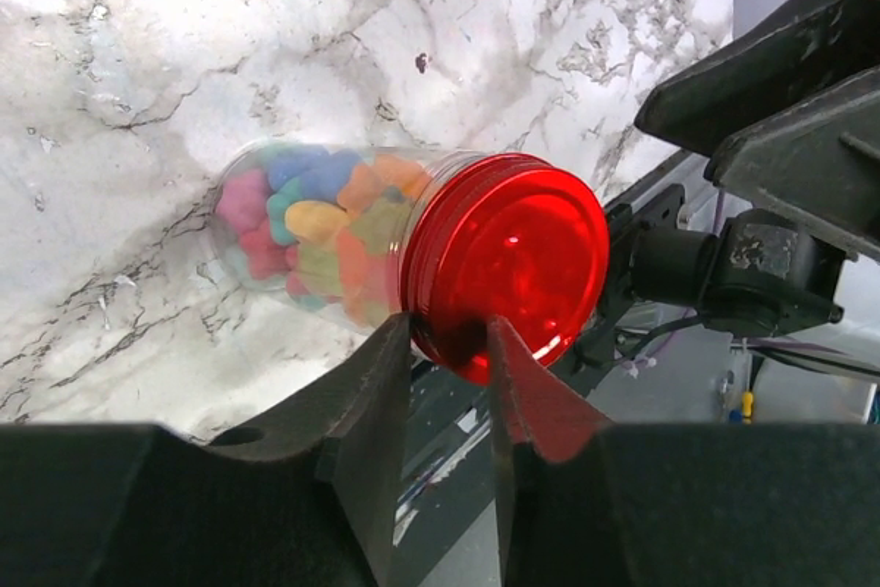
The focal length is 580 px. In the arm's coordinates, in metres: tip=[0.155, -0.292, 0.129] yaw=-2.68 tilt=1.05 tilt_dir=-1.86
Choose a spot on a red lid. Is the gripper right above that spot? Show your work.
Red lid: at (509, 241)
Where the gripper would land: (448, 328)
Offset right in the picture ≈ 0.012 m
Offset up in the picture ≈ 0.022 m
Picture right, in the arm's axes = (cos(yaw), sin(yaw)) = (cos(-2.68), sin(-2.68)) = (-0.895, -0.445)
Picture up, in the arm's axes = (-sin(yaw), cos(yaw)) = (0.445, -0.895)
Move = offset right × picture right + offset up × picture up = 0.012 × (-0.895, -0.445) + 0.022 × (0.445, -0.895) = (-0.001, -0.025) m
New position = tip + move = (0.155, -0.292) + (-0.001, -0.025) = (0.154, -0.317) m
Distance to move = √((-0.001)² + (-0.025)²) = 0.025 m
Lined up (within 0.02 m)? 0.025 ≥ 0.02, so no
